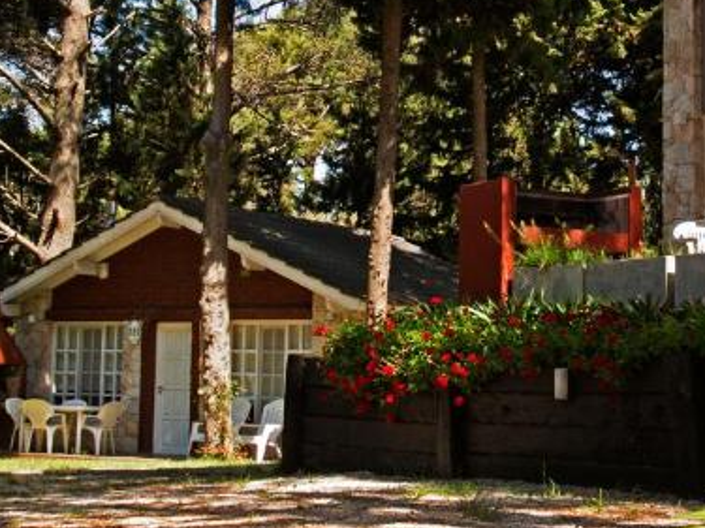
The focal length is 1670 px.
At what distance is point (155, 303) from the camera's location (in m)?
26.9

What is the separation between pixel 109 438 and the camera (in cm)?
2683

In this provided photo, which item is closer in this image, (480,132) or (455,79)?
(480,132)

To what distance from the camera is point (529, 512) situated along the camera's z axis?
891cm

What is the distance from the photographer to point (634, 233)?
1577cm

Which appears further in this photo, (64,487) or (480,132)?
(480,132)

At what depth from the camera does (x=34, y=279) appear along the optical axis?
2769cm

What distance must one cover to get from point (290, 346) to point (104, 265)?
4.08 metres

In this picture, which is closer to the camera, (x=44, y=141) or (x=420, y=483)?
(x=420, y=483)

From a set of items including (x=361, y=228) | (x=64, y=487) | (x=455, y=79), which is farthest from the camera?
(x=361, y=228)

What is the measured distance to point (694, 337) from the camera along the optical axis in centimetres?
909

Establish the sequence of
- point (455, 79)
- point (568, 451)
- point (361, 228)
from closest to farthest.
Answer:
point (568, 451) < point (455, 79) < point (361, 228)

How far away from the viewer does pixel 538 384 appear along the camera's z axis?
10244 mm

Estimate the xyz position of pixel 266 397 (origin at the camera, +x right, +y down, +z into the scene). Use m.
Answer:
(-1.27, 1.98, 25.29)

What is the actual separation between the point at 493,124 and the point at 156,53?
7.90 metres

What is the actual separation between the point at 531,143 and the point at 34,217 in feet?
37.4

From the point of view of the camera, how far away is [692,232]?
13.9 metres

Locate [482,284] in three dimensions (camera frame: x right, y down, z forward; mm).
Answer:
(1215, 192, 15602)

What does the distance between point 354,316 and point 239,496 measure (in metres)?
12.0

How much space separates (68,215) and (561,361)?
72.4ft

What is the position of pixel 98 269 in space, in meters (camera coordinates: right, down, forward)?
(-4.09, 0.07, 27.49)

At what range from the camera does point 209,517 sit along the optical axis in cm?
978

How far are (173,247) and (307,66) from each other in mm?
8246
